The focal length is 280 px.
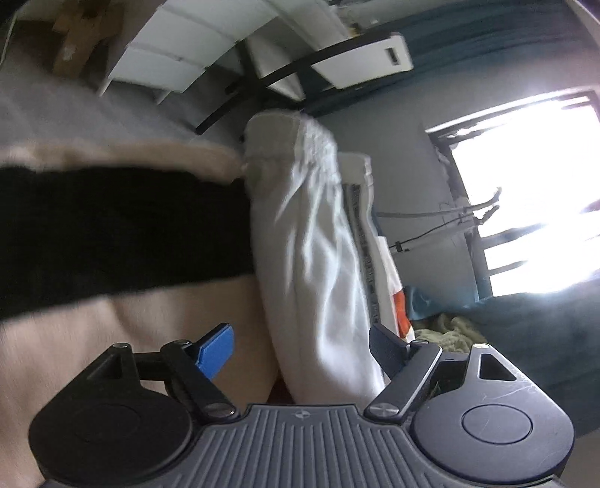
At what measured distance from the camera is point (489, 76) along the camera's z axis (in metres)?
1.160

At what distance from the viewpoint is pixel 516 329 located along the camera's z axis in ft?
4.222

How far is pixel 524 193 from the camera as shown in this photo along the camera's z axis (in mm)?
1343

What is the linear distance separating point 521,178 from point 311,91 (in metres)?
1.398

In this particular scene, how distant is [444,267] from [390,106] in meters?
1.038

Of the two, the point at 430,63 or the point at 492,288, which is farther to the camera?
the point at 492,288

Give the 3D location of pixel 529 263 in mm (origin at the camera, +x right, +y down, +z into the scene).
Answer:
(1439, 20, 1383)

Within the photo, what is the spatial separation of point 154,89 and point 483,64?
6.041 feet

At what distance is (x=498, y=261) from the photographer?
1.493 m

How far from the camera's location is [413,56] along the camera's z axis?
123.5 cm

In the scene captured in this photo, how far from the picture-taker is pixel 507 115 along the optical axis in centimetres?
125.7

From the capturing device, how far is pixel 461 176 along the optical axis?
1.480 meters

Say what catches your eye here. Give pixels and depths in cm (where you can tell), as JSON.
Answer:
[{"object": "bright window", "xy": [536, 188]}, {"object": "black-framed desk", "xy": [360, 56], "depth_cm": 83.0}, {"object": "white garment", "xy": [315, 255]}]

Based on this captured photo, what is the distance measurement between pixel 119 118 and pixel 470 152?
1.860m

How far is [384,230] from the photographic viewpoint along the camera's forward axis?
1554 mm

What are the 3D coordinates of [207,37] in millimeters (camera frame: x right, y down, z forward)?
(-336, -743, 655)
